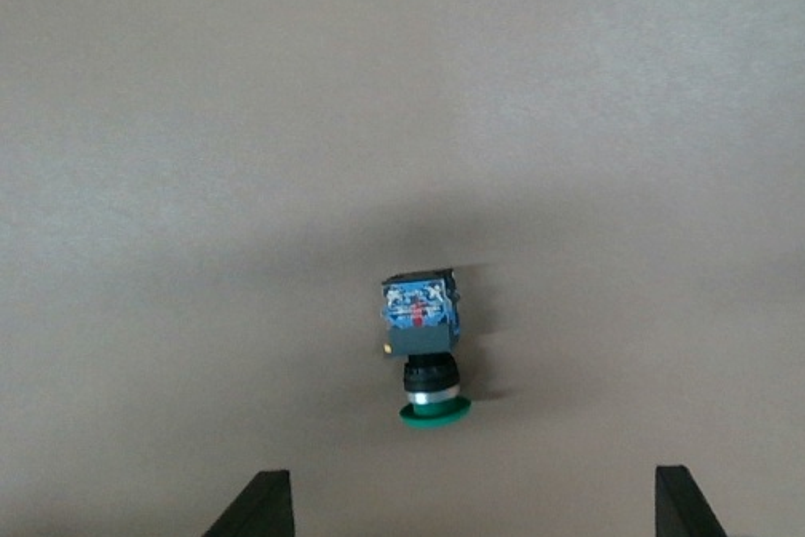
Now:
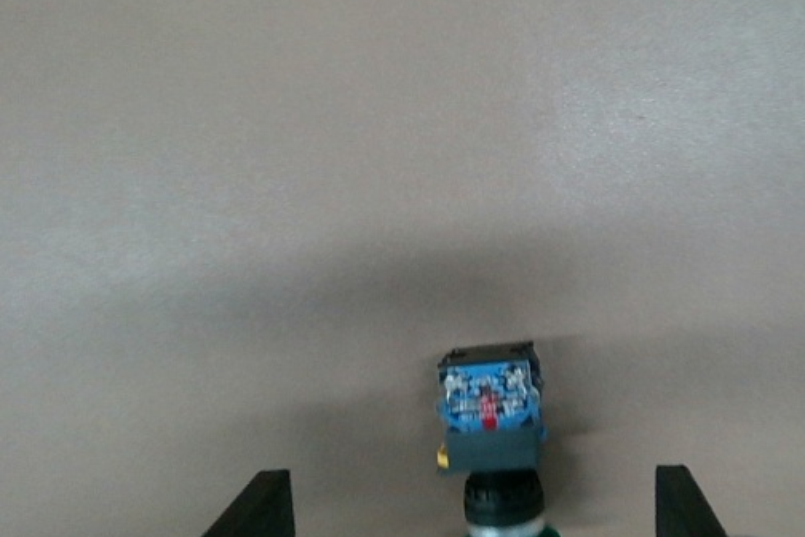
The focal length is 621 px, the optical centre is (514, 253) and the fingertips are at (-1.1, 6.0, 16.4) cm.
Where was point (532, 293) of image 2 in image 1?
[453, 234]
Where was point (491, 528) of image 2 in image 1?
[421, 393]
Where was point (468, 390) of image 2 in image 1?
[403, 300]
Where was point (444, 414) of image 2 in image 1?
[387, 316]
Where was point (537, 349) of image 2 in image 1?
[455, 273]
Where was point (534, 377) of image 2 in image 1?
[450, 292]
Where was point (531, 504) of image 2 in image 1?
[448, 376]
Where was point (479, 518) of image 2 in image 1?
[413, 386]
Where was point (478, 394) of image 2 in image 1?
[409, 302]
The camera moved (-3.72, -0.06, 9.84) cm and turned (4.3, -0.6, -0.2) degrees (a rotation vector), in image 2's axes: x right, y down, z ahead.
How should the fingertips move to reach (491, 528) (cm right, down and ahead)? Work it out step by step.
Match in image 1: (421, 393)
Lens distortion: small
Corrected for the turn = (421, 393) rotated by (-4.3, 0.6, 0.2) degrees = (425, 442)
Shift in y = 442 - 528 = -86 px
Pixels from centre = 442 - 253 = 189 px
Depth = (focal length × move down - pixels from centre × move ahead) / shift = (621 × (-0.06) - 189 × 9.84) / (-86) = (-37.26 - 1859.76) / (-86) = -1897.02 / (-86) = 22.1 cm
Right of the camera = (x - centre x) × depth / focal length = (491 - 514) × 22.1 / 621 = -0.8 cm
Down from the camera = (y - centre y) × depth / focal length = (528 - 253) × 22.1 / 621 = 9.8 cm
Offset = (right, down, depth) - fingertips = (-0.8, 9.8, 22.1) - (-1.1, 6.0, 16.4) = (0.3, 3.8, 5.7) cm
Between the fingers? no
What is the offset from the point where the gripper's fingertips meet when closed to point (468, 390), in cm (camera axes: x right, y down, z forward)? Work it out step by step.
Match in image 1: (403, 300)
Lens distortion: small
Corrected for the turn = (403, 300) rotated by (-4.3, 0.6, 0.2) degrees = (409, 347)
Shift in x = 409 - 468 = -59 px
Pixels from centre = 409 - 514 = -105 px
Depth = (focal length × move right - pixels from centre × move ahead) / shift = (621 × (-3.72) - (-105) × 9.84) / (-59) = (-2310.12 - (-1033.2)) / (-59) = -1276.92 / (-59) = 21.6 cm
Right of the camera = (x - centre x) × depth / focal length = (468 - 514) × 21.6 / 621 = -1.6 cm
Down from the camera = (y - centre y) × depth / focal length = (390 - 253) × 21.6 / 621 = 4.8 cm
Offset = (right, down, depth) - fingertips = (-1.6, 4.8, 21.6) - (-1.1, 6.0, 16.4) = (-0.5, -1.2, 5.2) cm
Between the fingers? no
